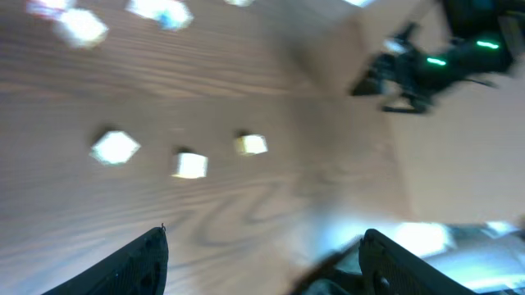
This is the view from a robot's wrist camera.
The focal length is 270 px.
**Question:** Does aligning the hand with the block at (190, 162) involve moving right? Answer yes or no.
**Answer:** No

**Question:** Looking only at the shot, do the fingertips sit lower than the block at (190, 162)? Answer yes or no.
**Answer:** Yes

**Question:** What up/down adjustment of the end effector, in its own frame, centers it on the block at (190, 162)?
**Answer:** Down 116 millimeters

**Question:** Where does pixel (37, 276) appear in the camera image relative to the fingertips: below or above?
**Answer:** Below

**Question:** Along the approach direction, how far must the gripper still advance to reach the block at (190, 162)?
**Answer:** 265 millimeters

